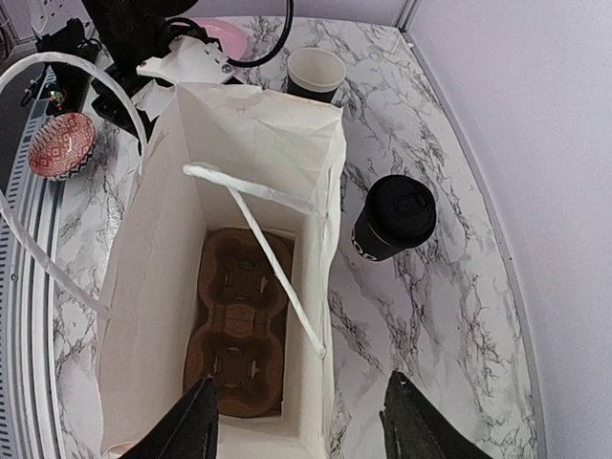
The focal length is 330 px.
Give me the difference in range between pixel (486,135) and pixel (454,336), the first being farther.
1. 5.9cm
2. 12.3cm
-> 2. 12.3cm
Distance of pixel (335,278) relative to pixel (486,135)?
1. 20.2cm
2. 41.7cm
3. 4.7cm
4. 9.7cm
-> 2. 41.7cm
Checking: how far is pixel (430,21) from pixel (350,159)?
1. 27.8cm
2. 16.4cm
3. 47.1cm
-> 3. 47.1cm
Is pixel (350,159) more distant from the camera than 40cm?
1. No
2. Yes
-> 2. Yes
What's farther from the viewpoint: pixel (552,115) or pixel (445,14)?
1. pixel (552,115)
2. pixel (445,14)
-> 2. pixel (445,14)
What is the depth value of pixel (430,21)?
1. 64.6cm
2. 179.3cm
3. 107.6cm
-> 1. 64.6cm
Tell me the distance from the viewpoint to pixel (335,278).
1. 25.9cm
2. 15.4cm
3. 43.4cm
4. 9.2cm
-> 3. 43.4cm
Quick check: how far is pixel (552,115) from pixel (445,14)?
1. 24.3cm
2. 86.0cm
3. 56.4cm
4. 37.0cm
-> 4. 37.0cm
